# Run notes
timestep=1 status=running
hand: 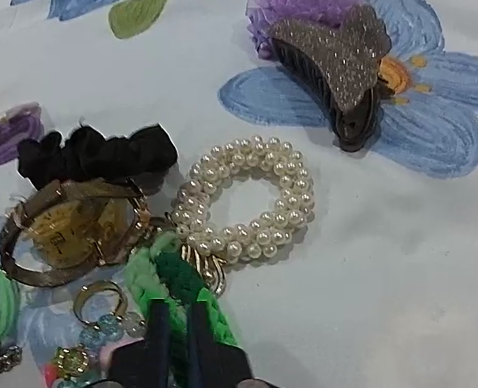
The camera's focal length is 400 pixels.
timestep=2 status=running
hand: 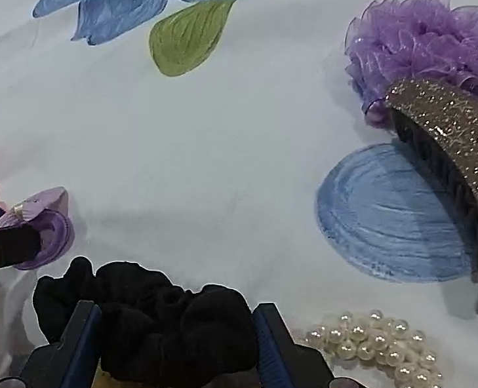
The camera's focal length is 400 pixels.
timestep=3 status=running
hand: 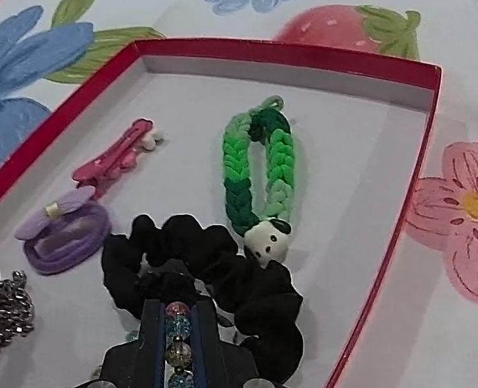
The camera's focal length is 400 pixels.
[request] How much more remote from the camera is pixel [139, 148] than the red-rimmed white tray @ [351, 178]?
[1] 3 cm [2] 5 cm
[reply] 2
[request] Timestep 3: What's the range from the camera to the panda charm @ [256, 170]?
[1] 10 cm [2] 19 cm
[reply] 2
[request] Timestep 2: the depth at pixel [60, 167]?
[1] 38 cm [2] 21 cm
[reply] 2
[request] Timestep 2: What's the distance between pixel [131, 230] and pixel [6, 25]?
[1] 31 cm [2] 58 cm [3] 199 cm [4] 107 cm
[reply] 1
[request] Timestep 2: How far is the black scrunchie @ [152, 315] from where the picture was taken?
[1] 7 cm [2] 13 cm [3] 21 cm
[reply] 2
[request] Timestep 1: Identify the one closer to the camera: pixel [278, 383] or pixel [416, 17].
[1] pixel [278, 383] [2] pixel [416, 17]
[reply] 1
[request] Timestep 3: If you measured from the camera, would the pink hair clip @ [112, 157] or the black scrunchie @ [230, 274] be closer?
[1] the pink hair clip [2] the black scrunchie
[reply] 2
